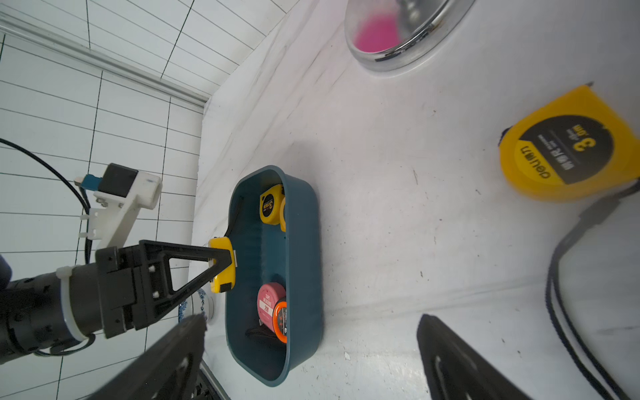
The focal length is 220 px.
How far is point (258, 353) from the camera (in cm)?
31.0
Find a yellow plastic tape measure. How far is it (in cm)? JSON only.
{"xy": [570, 152], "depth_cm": 13.0}
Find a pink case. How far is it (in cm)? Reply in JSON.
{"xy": [272, 292], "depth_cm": 33.4}
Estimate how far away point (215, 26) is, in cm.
50.8
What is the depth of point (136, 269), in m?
0.177
